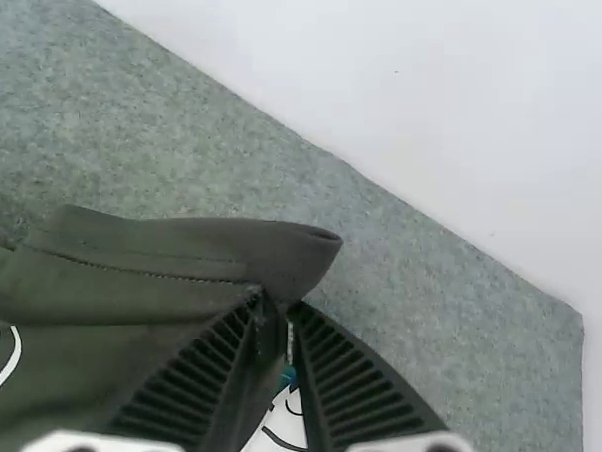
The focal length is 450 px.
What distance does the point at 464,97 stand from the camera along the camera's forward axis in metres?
0.420

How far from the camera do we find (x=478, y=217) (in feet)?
1.787

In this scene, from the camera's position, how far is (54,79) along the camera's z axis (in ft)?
1.351

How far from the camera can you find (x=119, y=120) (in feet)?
1.393

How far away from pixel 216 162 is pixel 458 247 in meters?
0.315

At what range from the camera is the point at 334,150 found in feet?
1.738

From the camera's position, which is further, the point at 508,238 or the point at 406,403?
the point at 508,238

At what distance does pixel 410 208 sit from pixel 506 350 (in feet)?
0.650

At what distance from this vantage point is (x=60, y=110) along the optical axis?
1.320 feet

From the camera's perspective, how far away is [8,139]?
0.372 metres

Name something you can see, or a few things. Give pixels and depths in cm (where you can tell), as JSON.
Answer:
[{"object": "white wall", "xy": [429, 112], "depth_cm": 44.9}, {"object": "dark green shirt", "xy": [121, 279]}]

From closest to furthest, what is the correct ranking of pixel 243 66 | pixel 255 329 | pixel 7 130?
1. pixel 255 329
2. pixel 7 130
3. pixel 243 66

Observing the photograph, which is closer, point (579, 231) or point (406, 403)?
point (406, 403)

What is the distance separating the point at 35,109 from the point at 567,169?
0.493 meters

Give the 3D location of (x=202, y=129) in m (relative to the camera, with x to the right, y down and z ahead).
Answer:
(-0.101, -0.099, 0.463)

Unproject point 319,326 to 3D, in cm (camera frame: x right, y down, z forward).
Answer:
(0.5, 2.6, 11.9)

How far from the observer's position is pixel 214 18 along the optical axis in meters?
0.439

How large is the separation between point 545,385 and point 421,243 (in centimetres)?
22.0
